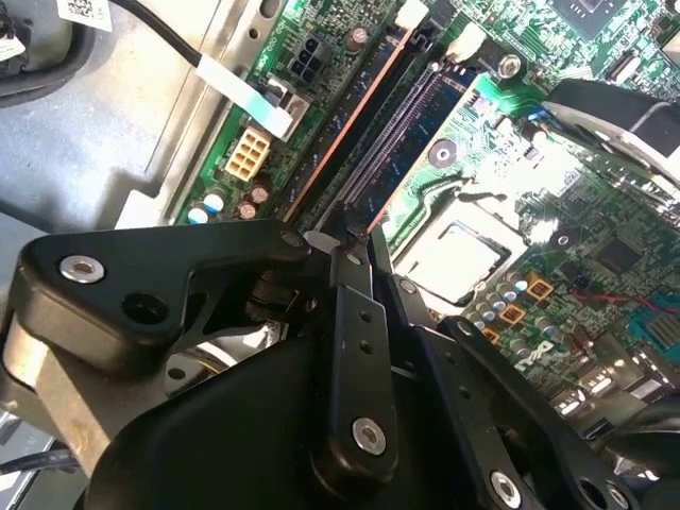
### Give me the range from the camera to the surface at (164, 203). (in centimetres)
18.9

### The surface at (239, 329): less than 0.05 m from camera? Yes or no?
no

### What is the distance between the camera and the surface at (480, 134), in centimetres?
16.9

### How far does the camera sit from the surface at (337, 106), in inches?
6.1

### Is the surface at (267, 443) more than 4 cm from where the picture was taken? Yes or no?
yes

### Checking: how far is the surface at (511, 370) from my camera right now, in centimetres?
10.6

